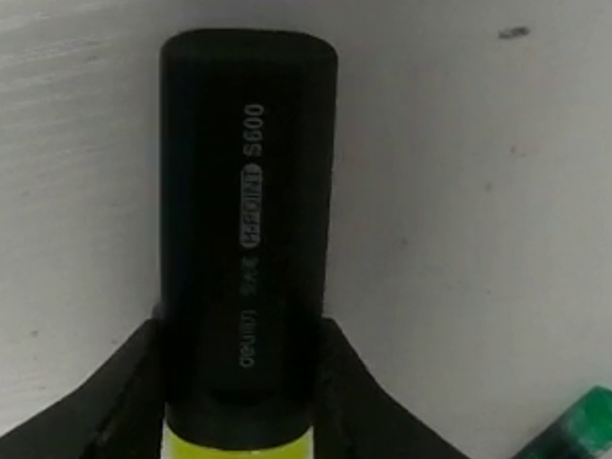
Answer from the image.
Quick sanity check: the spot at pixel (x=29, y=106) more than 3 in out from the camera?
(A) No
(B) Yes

B

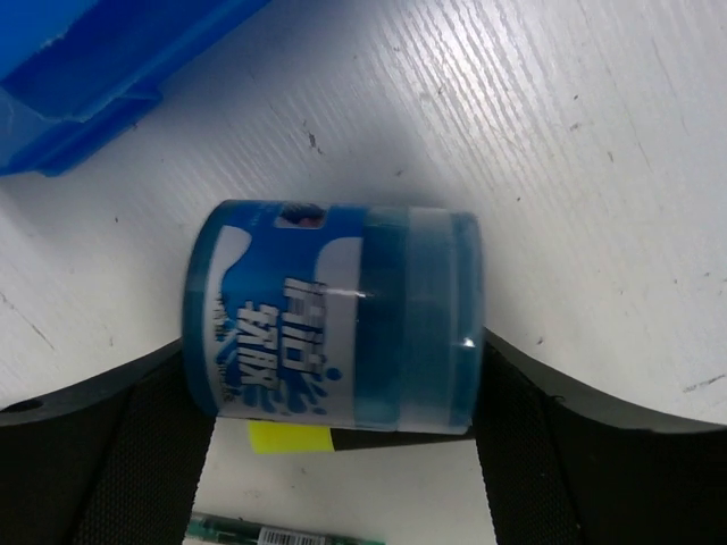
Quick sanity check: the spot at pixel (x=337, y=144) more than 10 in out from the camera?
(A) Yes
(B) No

B

